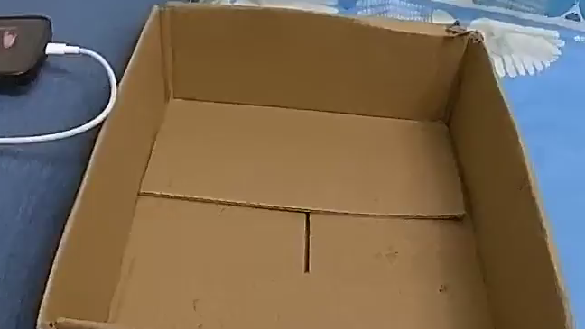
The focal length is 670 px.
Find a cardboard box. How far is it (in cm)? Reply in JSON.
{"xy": [305, 228], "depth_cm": 52.1}
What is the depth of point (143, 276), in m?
0.479
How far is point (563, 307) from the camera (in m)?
0.336
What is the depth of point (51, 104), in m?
0.429
